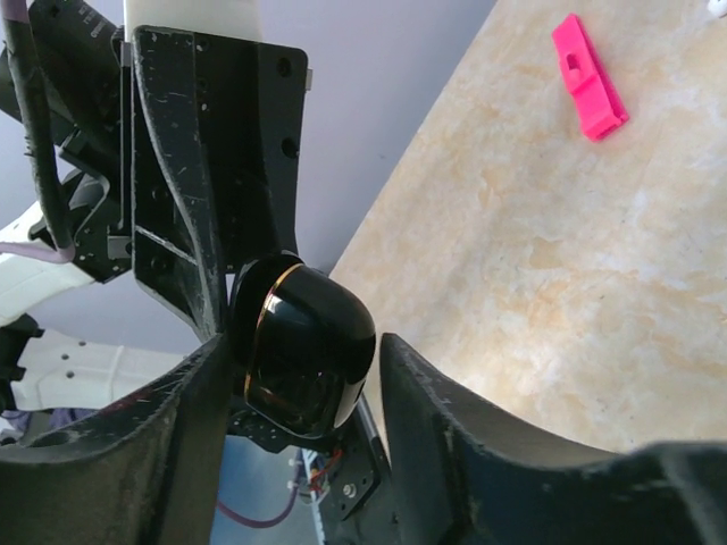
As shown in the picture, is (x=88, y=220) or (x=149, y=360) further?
(x=149, y=360)

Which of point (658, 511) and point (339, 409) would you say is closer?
point (658, 511)

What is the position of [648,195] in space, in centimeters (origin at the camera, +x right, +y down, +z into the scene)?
(19.6, -5.3, 35.7)

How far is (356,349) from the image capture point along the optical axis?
0.429 feet

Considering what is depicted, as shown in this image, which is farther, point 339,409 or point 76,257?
point 76,257

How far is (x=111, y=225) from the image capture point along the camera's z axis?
28.2 centimetres

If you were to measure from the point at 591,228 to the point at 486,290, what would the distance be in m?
0.104

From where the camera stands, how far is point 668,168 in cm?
35.2

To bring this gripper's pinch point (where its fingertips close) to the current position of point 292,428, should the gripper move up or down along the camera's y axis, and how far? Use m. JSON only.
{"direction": "down", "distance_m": 0.024}

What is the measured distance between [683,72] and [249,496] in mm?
703

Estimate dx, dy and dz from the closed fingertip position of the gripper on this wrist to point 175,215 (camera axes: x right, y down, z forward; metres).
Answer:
(-0.059, -0.045, 0.045)

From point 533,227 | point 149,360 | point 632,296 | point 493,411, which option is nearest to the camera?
point 493,411

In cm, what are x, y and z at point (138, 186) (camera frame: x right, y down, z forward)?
(-9.1, -3.5, 19.0)

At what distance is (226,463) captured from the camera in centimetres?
82.7

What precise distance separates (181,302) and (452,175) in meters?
0.439

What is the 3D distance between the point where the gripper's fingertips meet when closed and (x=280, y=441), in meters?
0.394

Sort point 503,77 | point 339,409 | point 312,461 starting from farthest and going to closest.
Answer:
point 312,461, point 503,77, point 339,409

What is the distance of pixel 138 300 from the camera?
745 mm

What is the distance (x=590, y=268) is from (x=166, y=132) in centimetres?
31.5

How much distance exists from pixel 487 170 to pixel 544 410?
257 mm

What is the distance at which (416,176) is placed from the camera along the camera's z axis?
63.9cm

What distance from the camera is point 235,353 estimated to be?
139 millimetres

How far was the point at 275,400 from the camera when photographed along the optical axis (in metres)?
0.138

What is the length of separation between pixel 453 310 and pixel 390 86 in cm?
37.3

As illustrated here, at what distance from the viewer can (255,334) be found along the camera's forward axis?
0.441 feet

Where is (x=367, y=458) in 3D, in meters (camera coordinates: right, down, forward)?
(0.003, 0.188, 0.498)

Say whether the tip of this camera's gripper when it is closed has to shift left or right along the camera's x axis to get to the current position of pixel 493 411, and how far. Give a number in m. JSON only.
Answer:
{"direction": "right", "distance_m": 0.041}
